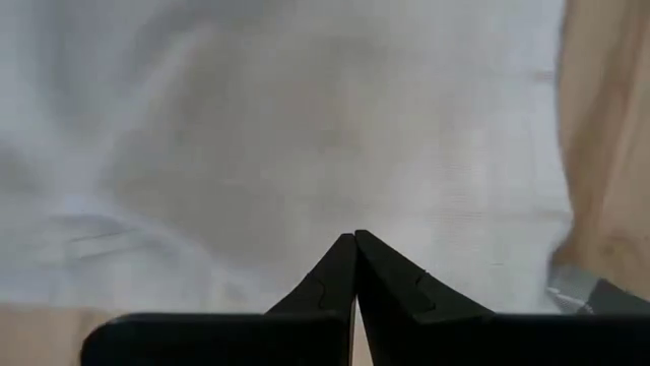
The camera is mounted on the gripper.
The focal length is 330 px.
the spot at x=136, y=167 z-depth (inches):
6.0
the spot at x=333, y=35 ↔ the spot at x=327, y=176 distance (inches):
2.7
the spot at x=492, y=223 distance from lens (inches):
7.0
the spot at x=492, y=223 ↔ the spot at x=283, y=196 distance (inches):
4.4
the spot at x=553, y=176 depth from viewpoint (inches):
7.1
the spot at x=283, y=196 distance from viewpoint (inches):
6.4
